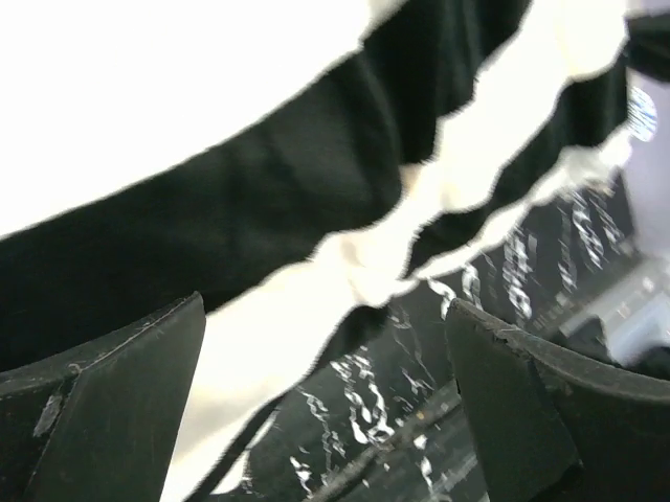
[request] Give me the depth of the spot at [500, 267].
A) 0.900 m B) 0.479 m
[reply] B
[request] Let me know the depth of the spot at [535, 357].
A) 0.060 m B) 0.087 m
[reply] B
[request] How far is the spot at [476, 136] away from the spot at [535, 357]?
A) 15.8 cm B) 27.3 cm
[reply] A
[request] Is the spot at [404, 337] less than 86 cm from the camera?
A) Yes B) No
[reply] A
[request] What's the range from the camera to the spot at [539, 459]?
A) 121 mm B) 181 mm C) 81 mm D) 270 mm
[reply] C
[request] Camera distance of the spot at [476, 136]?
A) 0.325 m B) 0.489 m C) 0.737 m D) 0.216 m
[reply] D
